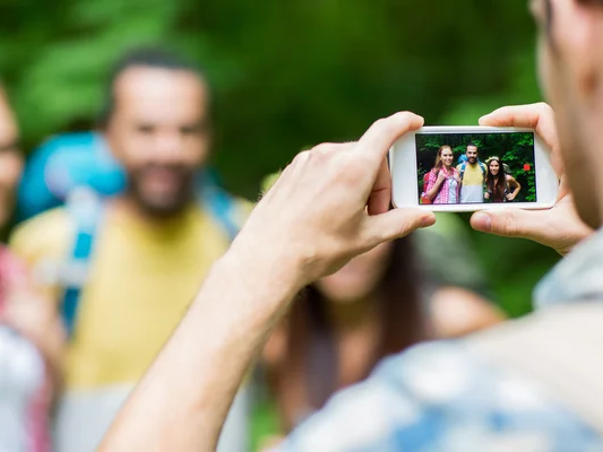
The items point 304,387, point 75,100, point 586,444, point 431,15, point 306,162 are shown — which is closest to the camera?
point 586,444

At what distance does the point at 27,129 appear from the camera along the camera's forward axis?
195 inches

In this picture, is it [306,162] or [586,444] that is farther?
[306,162]

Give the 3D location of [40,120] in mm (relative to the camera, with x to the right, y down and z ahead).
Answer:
(-1345, -544, 4901)

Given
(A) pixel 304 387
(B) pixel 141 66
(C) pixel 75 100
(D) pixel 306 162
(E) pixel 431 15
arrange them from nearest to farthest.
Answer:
(D) pixel 306 162, (A) pixel 304 387, (B) pixel 141 66, (C) pixel 75 100, (E) pixel 431 15

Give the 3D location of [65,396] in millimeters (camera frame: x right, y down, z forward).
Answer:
(-801, 577, 3227)

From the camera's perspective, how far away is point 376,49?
5.78 meters

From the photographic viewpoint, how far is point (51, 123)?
4.88m

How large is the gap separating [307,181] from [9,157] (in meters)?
2.56

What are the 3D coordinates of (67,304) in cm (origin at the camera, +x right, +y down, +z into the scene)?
(-79, 27, 322)

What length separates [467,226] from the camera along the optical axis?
546 cm

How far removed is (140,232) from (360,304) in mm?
934

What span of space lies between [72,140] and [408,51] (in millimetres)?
2665

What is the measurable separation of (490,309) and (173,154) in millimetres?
1266

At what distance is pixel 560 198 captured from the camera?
119cm

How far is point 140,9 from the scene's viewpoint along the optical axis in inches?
189

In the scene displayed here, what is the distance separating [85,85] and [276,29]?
1312 mm

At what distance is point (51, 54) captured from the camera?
193 inches

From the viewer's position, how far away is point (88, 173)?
140 inches

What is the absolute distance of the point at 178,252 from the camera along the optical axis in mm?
3347

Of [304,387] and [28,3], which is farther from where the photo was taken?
[28,3]

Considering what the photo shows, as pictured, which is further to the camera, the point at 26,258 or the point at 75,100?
the point at 75,100

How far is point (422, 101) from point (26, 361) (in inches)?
138
